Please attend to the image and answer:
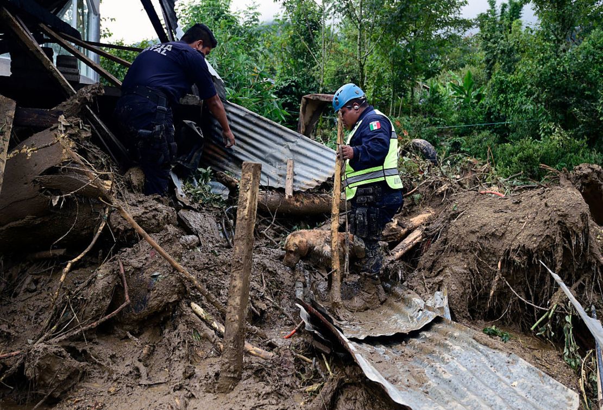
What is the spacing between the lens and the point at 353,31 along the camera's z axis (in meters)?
14.9

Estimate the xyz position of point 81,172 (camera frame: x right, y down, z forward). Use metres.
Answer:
(-1.80, -0.27, 3.54)

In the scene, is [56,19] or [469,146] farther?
[469,146]

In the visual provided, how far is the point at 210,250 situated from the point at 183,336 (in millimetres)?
1213

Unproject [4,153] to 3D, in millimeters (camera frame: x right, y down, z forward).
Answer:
(-2263, -391, 3277)

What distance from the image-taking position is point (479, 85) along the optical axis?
17469mm

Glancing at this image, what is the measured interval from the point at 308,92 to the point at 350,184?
7727 mm

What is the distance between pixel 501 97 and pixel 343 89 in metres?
10.4

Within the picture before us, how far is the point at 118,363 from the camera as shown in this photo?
124 inches

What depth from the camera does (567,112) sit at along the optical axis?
11.2 m

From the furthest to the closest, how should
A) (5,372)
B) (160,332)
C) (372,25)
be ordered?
(372,25) → (160,332) → (5,372)

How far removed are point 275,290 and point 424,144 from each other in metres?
4.44

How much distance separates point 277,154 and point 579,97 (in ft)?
30.0

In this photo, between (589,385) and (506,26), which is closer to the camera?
(589,385)

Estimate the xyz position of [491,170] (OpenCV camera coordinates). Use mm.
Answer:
(2874, -521, 6500)

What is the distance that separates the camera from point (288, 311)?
13.5ft

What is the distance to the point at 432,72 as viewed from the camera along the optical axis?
14.4 metres

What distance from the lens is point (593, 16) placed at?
40.0 feet

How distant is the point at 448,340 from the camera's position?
11.1 feet

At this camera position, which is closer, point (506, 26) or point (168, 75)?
point (168, 75)

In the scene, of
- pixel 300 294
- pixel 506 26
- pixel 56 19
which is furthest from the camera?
pixel 506 26

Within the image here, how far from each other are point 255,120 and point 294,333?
3514 mm

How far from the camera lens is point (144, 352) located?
10.7ft
